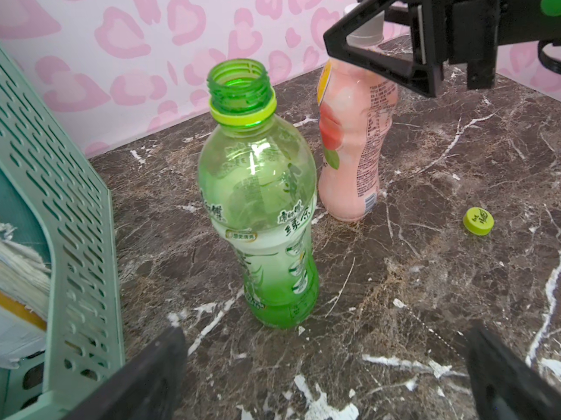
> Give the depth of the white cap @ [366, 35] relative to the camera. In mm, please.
209
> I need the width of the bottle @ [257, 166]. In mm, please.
59
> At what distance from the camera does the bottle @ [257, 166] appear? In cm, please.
14.1
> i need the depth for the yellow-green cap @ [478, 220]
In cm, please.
33.0
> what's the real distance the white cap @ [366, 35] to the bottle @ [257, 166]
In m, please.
0.130
